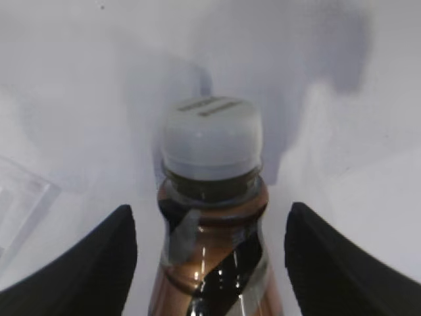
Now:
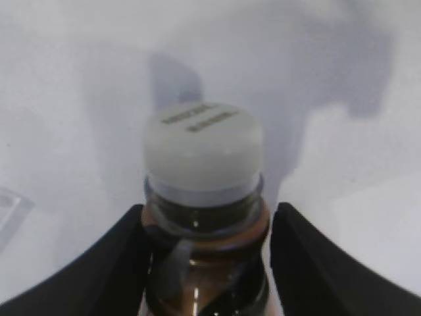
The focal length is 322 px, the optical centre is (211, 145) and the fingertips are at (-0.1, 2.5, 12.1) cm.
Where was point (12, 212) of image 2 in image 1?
[42, 197]
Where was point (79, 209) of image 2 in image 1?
[101, 194]
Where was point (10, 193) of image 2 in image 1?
[41, 180]
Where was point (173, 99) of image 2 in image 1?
[187, 95]
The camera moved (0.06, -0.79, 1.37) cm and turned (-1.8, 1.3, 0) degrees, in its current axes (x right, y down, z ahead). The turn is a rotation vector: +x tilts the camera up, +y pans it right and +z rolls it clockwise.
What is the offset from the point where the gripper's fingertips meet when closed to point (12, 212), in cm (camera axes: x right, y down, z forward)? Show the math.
Same point in image 1: (42, 197)
Lens distortion: small
With the camera's turn undone = (42, 197) rotated by (1.8, -1.3, 0) degrees = (33, 187)
Shift in y = 187 − 212 = -25 px
Pixels from centre = 187 − 145 = 42 px
Depth = (focal length × move down − pixels from centre × move ahead) / shift = (322 × (-0.79) − 42 × 1.37) / (-25) = (-254.38 − 57.54) / (-25) = -311.92 / (-25) = 12.5 cm
Right of the camera = (x − centre x) × depth / focal length = (12 − 211) × 12.5 / 322 = -7.7 cm
Down from the camera = (y − centre y) × depth / focal length = (212 − 145) × 12.5 / 322 = 2.6 cm
Offset = (right, down, depth) − fingertips = (-7.7, 2.6, 12.5) − (-0.1, 2.5, 12.1) = (-7.6, 0.1, 0.4) cm
If I closed now, would that point be between the fingertips? no
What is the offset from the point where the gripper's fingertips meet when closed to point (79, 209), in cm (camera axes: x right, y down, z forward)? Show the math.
Same point in image 1: (101, 194)
Lens distortion: small
With the camera's turn undone = (101, 194) rotated by (1.8, -1.3, 0) degrees = (93, 184)
Shift in y = 184 − 209 = -25 px
Pixels from centre = 184 − 145 = 39 px
Depth = (focal length × move down − pixels from centre × move ahead) / shift = (322 × (-0.79) − 39 × 1.37) / (-25) = (-254.38 − 53.43) / (-25) = -307.81 / (-25) = 12.3 cm
Right of the camera = (x − centre x) × depth / focal length = (79 − 211) × 12.3 / 322 = -5.0 cm
Down from the camera = (y − centre y) × depth / focal length = (209 − 145) × 12.3 / 322 = 2.4 cm
Offset = (right, down, depth) − fingertips = (-5.0, 2.4, 12.3) − (-0.1, 2.5, 12.1) = (-4.9, -0.1, 0.2) cm
If I closed now, would that point be between the fingertips? maybe
